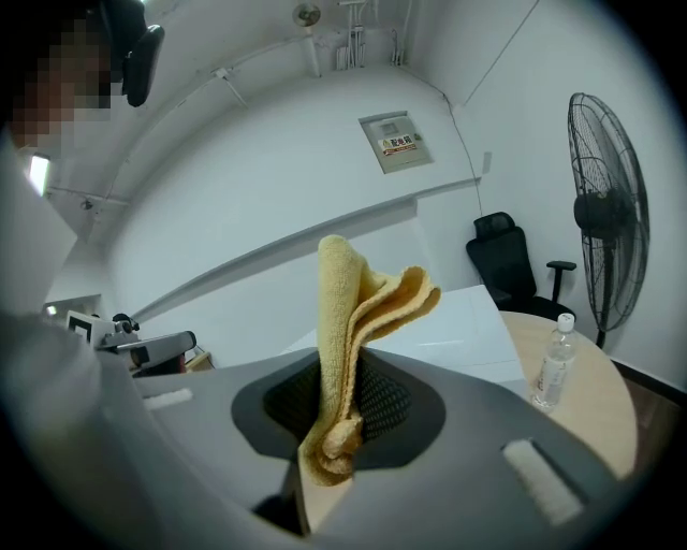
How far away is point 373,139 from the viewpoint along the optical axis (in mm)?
1086

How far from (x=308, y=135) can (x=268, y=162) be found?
1.267ft

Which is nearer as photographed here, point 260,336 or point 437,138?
point 437,138

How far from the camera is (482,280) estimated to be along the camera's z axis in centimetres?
110.8

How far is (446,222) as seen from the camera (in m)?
1.112

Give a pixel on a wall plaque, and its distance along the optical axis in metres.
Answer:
[394,143], 1.075 metres

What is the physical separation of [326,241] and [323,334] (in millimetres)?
59

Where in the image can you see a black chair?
(513, 264)

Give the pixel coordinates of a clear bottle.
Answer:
(553, 365)

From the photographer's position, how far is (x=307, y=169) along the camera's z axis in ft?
3.596

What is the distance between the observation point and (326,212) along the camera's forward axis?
1.113 m

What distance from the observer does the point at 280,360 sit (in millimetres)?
78

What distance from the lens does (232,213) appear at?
3.785 feet

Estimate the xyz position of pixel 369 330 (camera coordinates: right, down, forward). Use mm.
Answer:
(16, 37, 96)

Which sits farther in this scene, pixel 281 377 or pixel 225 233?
pixel 225 233

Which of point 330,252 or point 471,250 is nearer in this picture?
point 330,252

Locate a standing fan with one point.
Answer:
(608, 204)

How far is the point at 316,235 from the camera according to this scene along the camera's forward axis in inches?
50.69

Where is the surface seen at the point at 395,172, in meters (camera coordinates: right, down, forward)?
(0.387, -0.723, 1.064)

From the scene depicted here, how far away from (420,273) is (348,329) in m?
0.060

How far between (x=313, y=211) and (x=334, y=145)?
0.555m
